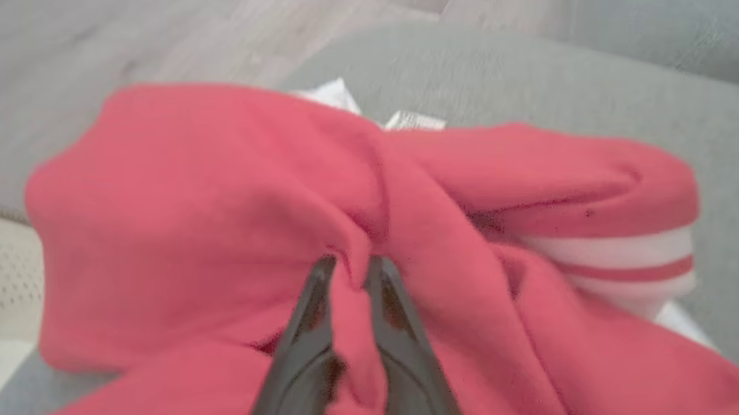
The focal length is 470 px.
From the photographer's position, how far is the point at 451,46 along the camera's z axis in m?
0.274

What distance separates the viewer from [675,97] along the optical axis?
0.799ft

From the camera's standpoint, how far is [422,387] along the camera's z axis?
7.0cm

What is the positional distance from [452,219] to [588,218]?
0.032m

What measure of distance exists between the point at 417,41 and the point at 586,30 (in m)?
0.460

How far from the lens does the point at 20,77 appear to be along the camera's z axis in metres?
0.827

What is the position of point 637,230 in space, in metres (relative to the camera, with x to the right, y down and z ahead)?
(0.059, 0.005, 0.105)

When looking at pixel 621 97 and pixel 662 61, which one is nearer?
pixel 621 97

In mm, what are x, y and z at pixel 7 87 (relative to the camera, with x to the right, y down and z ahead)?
(-644, -214, 805)

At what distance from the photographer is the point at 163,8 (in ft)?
3.357

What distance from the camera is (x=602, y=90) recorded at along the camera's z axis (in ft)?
0.799

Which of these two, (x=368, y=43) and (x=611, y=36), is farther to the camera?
(x=611, y=36)

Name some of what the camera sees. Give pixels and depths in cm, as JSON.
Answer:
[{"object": "wooden floor", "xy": [24, 11], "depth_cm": 99.0}, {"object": "red garment", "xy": [199, 210], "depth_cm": 11.3}]

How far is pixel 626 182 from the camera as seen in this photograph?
105mm

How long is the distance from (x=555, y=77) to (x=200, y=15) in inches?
37.52

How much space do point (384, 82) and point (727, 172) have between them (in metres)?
0.157

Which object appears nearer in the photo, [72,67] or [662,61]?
[662,61]

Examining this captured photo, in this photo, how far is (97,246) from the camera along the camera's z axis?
4.80 inches
